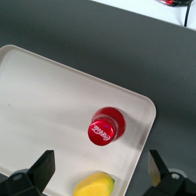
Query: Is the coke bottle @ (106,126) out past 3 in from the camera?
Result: yes
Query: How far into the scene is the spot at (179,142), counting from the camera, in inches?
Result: 12.5
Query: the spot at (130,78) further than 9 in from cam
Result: yes
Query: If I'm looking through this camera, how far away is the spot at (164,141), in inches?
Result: 12.7
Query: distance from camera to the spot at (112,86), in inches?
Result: 13.6
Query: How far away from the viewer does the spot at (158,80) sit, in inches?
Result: 13.1
